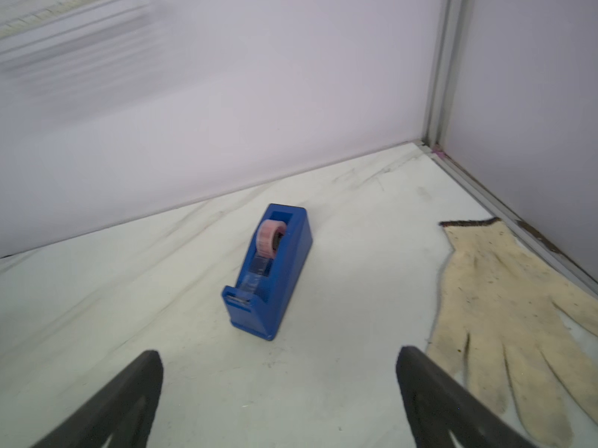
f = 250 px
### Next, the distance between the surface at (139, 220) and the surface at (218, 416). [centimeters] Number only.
41.3

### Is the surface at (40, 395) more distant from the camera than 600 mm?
No

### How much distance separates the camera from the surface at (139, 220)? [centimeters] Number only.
51.2

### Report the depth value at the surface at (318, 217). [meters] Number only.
0.431

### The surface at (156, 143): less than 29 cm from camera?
No

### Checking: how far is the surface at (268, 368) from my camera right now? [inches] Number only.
11.1

